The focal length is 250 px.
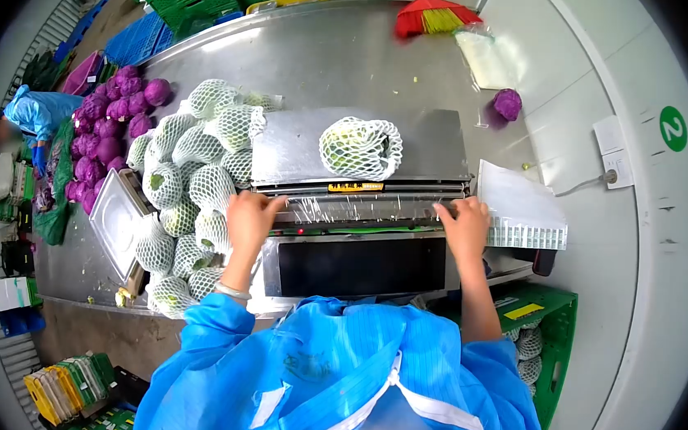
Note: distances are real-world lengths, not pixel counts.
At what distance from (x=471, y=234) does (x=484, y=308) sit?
13.3 centimetres

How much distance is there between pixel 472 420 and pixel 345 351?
0.132 metres

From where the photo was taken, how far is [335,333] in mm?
228

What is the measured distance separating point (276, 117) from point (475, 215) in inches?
18.49

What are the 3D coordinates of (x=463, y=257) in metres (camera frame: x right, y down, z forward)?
(0.210, 0.072, 0.404)

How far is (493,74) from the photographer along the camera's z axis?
705 millimetres

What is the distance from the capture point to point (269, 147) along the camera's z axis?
527 millimetres

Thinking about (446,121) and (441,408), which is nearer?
(441,408)

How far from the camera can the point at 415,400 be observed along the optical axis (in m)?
0.146

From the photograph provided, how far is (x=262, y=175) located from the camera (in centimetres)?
52.3

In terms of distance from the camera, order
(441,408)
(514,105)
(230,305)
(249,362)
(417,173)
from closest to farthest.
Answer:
(441,408), (249,362), (230,305), (417,173), (514,105)

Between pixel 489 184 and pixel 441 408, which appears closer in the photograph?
pixel 441 408

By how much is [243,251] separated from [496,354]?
0.460 metres

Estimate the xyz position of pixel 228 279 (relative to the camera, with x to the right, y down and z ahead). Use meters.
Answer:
(-0.195, 0.108, 0.385)

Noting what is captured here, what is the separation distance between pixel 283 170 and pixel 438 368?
46.2 centimetres

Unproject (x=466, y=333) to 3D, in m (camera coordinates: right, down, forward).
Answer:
(0.228, 0.213, 0.388)

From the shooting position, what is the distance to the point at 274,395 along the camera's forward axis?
15.8 centimetres

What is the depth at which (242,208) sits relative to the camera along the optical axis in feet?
1.444

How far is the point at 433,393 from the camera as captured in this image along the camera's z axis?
15.9 cm

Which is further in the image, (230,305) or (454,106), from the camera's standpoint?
(454,106)

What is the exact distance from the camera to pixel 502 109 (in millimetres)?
658

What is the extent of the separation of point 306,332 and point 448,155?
1.529ft

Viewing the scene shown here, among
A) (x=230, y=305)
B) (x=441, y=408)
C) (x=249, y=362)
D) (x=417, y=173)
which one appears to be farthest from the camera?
(x=417, y=173)
